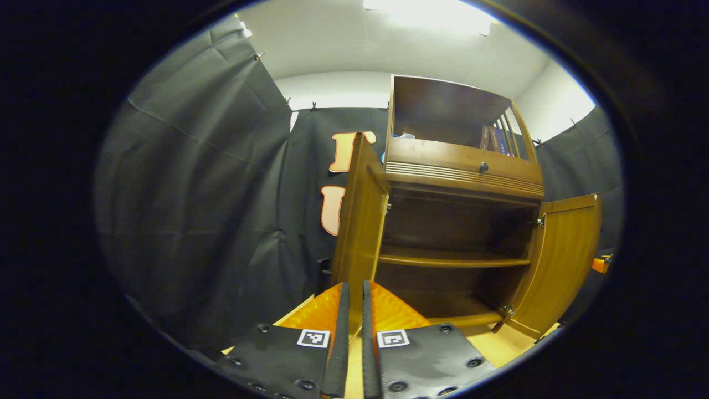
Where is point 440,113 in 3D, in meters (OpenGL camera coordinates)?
(0.462, 0.550, -0.767)

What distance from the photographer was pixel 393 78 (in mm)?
596

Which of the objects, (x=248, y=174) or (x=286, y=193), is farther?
(x=286, y=193)

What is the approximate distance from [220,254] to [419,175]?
0.86 meters

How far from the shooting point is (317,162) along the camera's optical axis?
1.08m

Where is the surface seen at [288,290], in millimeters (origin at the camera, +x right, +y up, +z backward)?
(-417, -630, -937)

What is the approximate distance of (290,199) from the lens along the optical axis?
1029 millimetres

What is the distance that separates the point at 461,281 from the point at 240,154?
1268 millimetres

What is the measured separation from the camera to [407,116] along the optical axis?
2.838 feet

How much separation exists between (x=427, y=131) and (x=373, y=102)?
65.5 centimetres

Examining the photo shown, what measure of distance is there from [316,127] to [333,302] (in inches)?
50.45

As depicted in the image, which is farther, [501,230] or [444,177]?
[501,230]

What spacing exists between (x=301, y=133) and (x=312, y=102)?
0.36 meters

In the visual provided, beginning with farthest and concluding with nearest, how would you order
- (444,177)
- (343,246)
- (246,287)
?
1. (246,287)
2. (444,177)
3. (343,246)

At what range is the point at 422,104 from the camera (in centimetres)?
74.4

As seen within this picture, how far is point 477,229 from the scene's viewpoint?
0.70 metres

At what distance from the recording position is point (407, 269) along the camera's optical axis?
0.74 metres

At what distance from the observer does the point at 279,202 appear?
100.6cm

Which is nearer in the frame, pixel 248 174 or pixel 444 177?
pixel 444 177

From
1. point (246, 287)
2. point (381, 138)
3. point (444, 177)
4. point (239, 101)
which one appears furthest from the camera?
point (381, 138)

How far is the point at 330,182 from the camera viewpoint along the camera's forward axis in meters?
1.03

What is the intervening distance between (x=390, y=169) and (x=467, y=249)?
61.6 centimetres

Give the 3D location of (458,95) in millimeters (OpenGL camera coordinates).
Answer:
(504, 592, -601)
